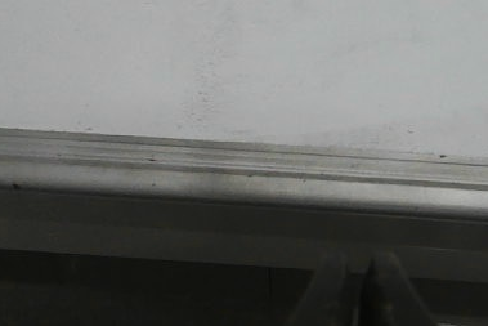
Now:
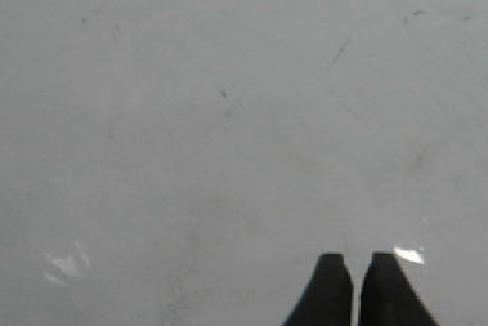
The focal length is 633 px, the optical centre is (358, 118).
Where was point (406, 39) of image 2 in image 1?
out of view
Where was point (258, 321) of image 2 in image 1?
[305, 114]
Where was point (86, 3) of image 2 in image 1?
out of view
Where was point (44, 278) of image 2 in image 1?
[51, 57]
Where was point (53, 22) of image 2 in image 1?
out of view
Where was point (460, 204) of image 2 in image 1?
out of view
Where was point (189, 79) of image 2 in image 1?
out of view
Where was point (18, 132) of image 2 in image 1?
out of view
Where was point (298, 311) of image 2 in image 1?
on the gripper
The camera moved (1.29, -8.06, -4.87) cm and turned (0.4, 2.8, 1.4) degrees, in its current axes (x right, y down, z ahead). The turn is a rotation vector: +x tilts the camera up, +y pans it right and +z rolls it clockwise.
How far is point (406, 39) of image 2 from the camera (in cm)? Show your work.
In image 1: out of view, so can't triangulate
Depth by eye ≈ 27.7 cm
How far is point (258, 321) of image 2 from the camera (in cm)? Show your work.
In image 1: (305, 114)
Lens distortion: small
Corrected for the turn = (305, 114) rotated by (-0.4, -2.8, -1.4) degrees = (274, 120)
Parallax in y = 120 − 321 = -201 px
Pixels from centre = 120 − 118 = 2 px
Depth = (focal length × move down − pixels from centre × move ahead) / parallax = (633 × (-8.06) − 2 × (-4.87)) / (-201) = (-5101.98 − (-9.74)) / (-201) = -5092.24 / (-201) = 25.3 cm
